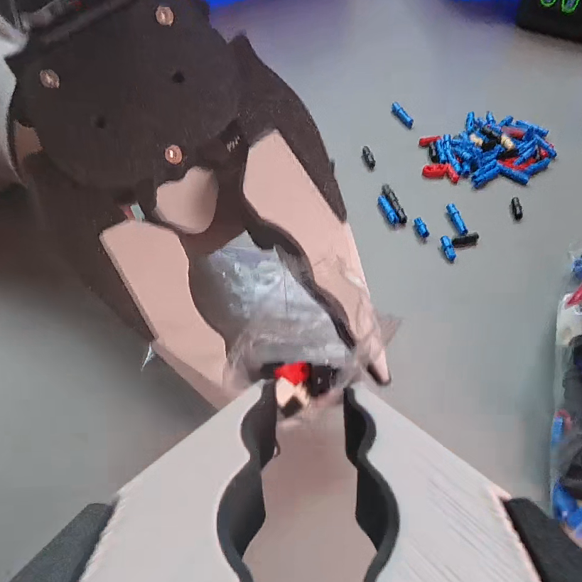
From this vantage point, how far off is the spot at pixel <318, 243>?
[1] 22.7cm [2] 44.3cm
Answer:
1
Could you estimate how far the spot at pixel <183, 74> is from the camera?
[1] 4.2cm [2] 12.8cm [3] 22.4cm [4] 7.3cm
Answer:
3
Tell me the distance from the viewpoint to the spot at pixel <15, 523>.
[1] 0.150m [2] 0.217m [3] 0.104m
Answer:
2
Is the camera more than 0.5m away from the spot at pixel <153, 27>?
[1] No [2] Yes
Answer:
1
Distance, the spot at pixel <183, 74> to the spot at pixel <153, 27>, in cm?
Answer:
1.7cm
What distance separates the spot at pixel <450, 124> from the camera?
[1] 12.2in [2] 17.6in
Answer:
2
